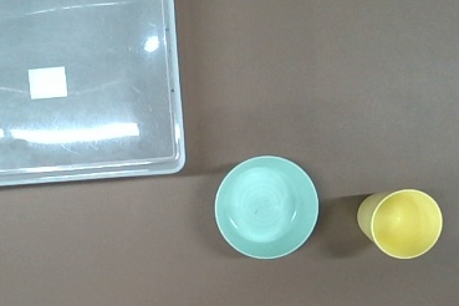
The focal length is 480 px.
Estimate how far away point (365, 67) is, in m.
0.583
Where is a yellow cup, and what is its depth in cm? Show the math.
Position in the image: (402, 220)
Edges: (399, 190), (399, 258)
Size in the image = 258 - 190 = 68 px
Actual size ≈ 7.6 cm
Depth = focal length × actual size / size in the image = 480 × 7.6 / 68 = 53.6 cm
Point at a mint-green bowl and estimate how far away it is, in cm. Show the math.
Position in the image: (266, 198)
Edges: (215, 207), (317, 207)
Size in the image = 317 - 215 = 102 px
Actual size ≈ 12.1 cm
Depth = focal length × actual size / size in the image = 480 × 12.1 / 102 = 56.9 cm
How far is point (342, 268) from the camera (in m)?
0.613
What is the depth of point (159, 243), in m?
0.610
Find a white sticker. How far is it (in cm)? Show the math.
Position in the image: (46, 81)
Edges: (29, 84), (66, 81)
Size in the image = √((66 - 29)² + (84 - 81)²) = 37 px
Actual size ≈ 4.6 cm
Depth = focal length × actual size / size in the image = 480 × 4.6 / 37 = 59.7 cm
